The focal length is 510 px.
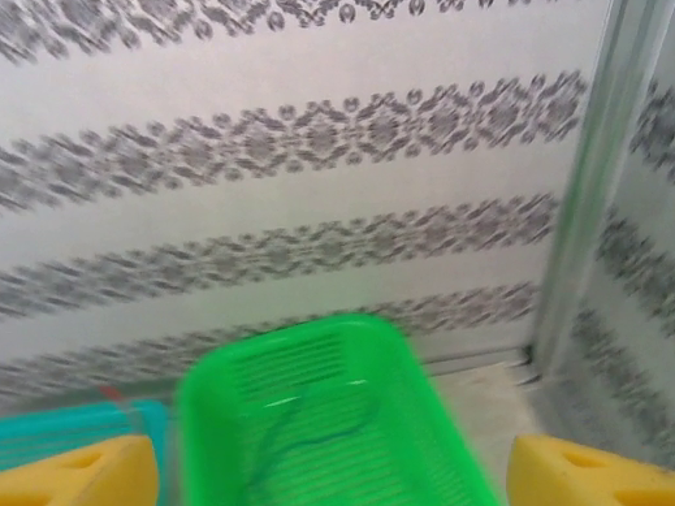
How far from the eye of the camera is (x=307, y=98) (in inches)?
18.44

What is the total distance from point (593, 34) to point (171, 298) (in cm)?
50.5

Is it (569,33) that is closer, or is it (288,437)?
(569,33)

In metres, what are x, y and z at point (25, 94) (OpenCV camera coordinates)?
(-0.264, -0.134, 0.427)

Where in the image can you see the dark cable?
(308, 440)

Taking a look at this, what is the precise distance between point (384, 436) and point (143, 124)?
43.0cm

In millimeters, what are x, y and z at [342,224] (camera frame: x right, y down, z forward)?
(5, -31, 558)

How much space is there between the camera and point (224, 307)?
23.74 inches

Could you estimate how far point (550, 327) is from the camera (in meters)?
0.677

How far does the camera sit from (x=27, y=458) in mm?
545

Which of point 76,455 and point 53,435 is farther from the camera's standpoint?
point 53,435

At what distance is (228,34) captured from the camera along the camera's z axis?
425mm

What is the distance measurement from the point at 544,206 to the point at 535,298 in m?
0.149

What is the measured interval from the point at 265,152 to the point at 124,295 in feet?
0.777

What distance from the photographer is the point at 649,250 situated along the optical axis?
1.625 feet

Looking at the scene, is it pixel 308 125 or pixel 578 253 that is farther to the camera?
pixel 578 253

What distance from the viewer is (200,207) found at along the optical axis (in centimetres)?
51.9

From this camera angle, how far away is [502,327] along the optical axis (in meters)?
0.703
